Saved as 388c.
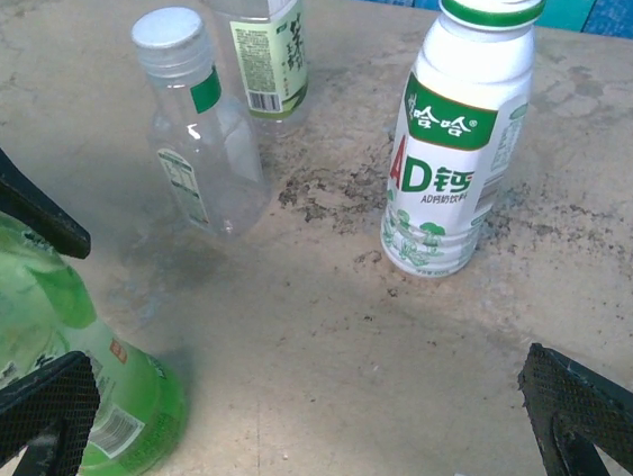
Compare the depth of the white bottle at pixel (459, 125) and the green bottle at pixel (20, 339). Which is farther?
the white bottle
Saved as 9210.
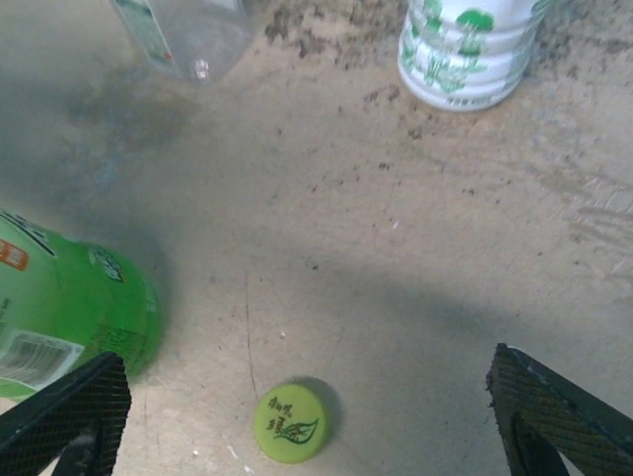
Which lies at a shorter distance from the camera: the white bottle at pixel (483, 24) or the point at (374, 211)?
the white bottle at pixel (483, 24)
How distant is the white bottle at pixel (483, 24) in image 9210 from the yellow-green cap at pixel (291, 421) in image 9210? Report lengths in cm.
about 17.9 centimetres
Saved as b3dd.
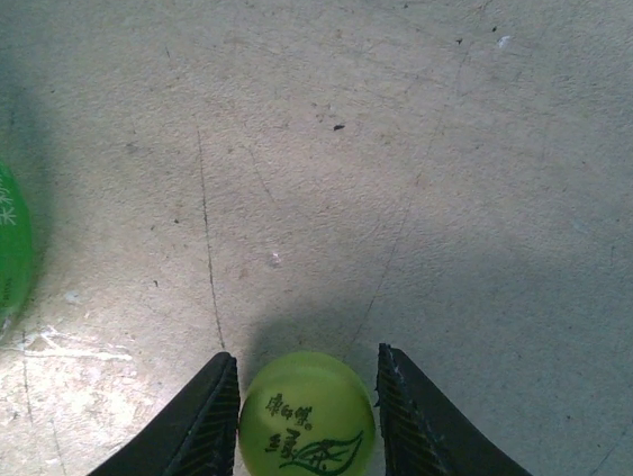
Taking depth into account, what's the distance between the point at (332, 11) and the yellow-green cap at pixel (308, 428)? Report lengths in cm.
about 9.4 centimetres
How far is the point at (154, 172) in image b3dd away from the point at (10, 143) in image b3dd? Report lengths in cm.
about 3.7 centimetres
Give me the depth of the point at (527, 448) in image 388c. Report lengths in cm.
about 25.4 centimetres
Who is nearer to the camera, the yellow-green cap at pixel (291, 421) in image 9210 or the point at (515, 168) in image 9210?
the yellow-green cap at pixel (291, 421) in image 9210
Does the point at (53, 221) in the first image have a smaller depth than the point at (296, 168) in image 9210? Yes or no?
yes
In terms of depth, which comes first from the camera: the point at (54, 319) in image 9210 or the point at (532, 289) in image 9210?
the point at (54, 319) in image 9210
